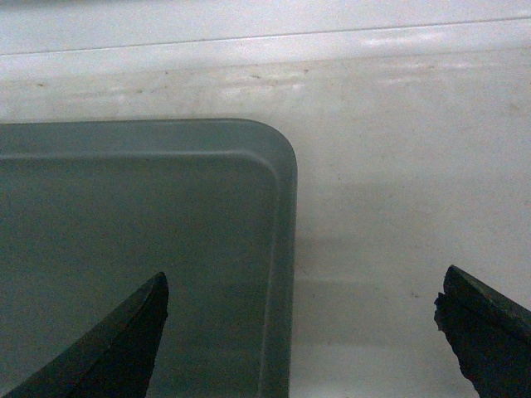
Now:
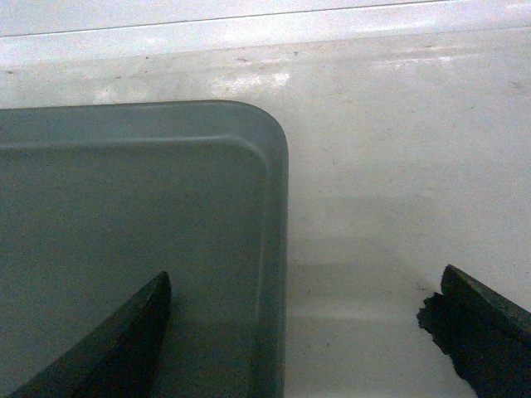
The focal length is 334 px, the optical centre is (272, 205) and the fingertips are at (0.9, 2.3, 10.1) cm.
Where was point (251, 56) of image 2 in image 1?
[264, 73]
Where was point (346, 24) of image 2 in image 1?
[353, 44]
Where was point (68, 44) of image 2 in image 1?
[93, 60]
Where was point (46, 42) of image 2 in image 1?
[72, 58]
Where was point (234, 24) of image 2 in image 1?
[248, 43]
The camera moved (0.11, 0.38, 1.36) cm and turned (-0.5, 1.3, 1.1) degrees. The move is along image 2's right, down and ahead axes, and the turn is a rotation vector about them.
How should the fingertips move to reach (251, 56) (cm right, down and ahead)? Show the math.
Match in image 1: (264, 73)
Lens distortion: small
With the camera's turn undone = (264, 73) rotated by (0.5, -1.3, -1.1) degrees = (254, 70)
Disparity in y = 70 - 56 = 14 px
Pixels from centre = 70 - 205 = -135 px
Depth = (focal length * move down - pixels from centre * move ahead) / disparity = (334 * 0.38 - (-135) * 1.36) / 14 = (126.92 - (-183.6)) / 14 = 310.52 / 14 = 22.2 cm
Right of the camera = (x - centre x) * depth / focal length = (251 - 272) * 22.2 / 334 = -1.4 cm
Down from the camera = (y - centre y) * depth / focal length = (56 - 205) * 22.2 / 334 = -9.9 cm
From the fingertips = (right, down, depth) - fingertips = (-1.4, -9.9, 22.2) - (0.9, 2.3, 10.1) = (-2.3, -12.2, 12.1) cm
Is that point where the fingertips would close? no
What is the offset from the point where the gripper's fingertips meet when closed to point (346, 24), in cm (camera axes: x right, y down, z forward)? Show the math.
Match in image 1: (353, 44)
Lens distortion: small
With the camera's turn undone = (353, 44) rotated by (0.5, -1.3, -1.1) degrees = (342, 40)
Disparity in y = 40 - 24 = 16 px
Pixels from centre = 40 - 205 = -165 px
Depth = (focal length * move down - pixels from centre * move ahead) / disparity = (334 * 0.38 - (-165) * 1.36) / 16 = (126.92 - (-224.4)) / 16 = 351.32 / 16 = 22.0 cm
Right of the camera = (x - centre x) * depth / focal length = (346 - 272) * 22.0 / 334 = 4.9 cm
Down from the camera = (y - centre y) * depth / focal length = (24 - 205) * 22.0 / 334 = -11.9 cm
From the fingertips = (right, down, depth) - fingertips = (4.9, -11.9, 22.0) - (0.9, 2.3, 10.1) = (4.0, -14.2, 11.9) cm
Is that point where the fingertips would close? no
